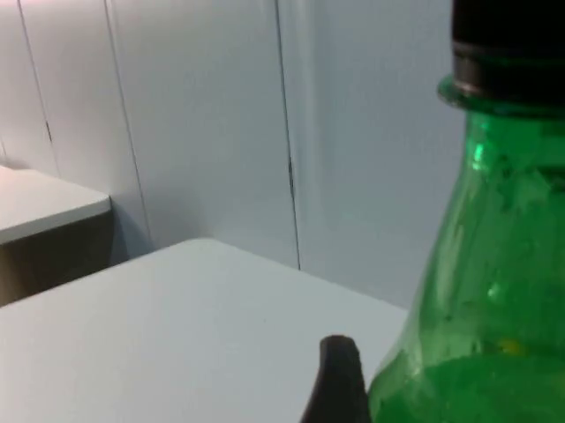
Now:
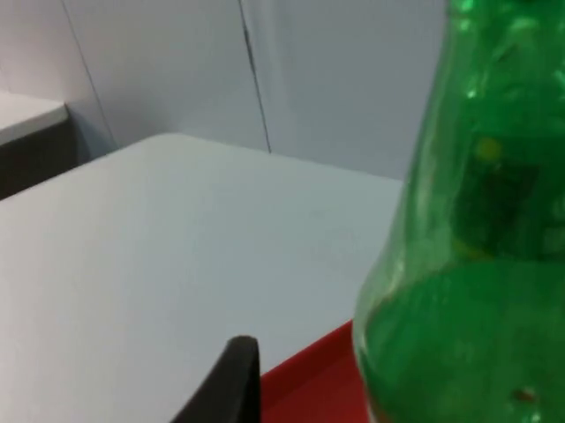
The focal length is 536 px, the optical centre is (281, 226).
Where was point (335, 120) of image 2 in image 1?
[365, 249]
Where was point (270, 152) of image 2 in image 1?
[300, 268]
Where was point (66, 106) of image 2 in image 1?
[110, 198]
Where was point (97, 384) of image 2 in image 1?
out of view
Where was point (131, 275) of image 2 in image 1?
[163, 385]
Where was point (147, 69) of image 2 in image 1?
[193, 179]
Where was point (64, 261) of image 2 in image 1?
[99, 362]
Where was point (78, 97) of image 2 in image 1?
[123, 191]
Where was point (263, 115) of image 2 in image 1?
[297, 234]
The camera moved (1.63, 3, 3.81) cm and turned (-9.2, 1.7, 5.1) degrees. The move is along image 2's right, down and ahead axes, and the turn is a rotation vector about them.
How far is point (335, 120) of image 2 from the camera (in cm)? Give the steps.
Match in image 1: (365, 249)
Lens distortion: small
With the camera's turn undone = (365, 249) rotated by (9.2, -1.7, -5.1) degrees = (347, 156)
Parallax in y = 156 - 120 = 36 px
Pixels from centre = 156 - 226 = -70 px
Depth = (focal length · move down - pixels from centre · move ahead) / parallax = (536 · 3 - (-70) · 3.81) / 36 = (1608 - (-266.7)) / 36 = 1874.7 / 36 = 52.1 cm
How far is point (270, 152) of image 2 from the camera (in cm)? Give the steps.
Match in image 1: (300, 268)
Lens distortion: small
With the camera's turn undone = (300, 268) rotated by (9.2, -1.7, -5.1) degrees = (284, 181)
Parallax in y = 181 - 152 = 29 px
Pixels from centre = 181 - 226 = -45 px
Depth = (focal length · move down - pixels from centre · move ahead) / parallax = (536 · 3 - (-45) · 3.81) / 29 = (1608 - (-171.45)) / 29 = 1779.45 / 29 = 61.4 cm
